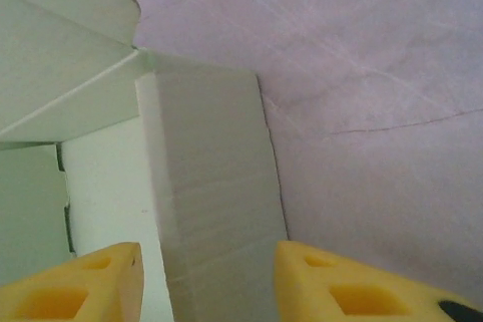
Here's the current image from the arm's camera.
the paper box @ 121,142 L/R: Left
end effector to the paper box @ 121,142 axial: 8.1 cm
